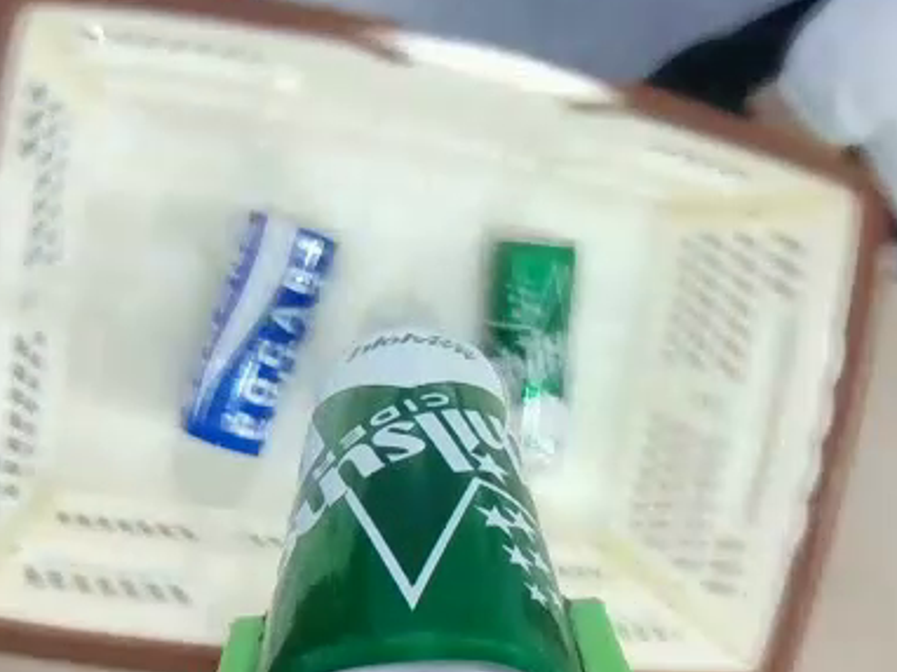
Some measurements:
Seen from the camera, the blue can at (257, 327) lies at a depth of 444 millimeters.
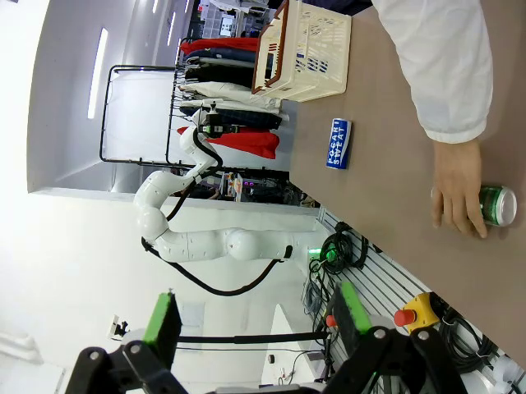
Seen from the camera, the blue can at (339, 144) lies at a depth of 747 millimeters.
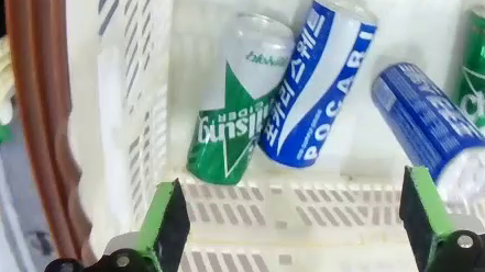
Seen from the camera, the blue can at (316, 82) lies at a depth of 274 millimeters.
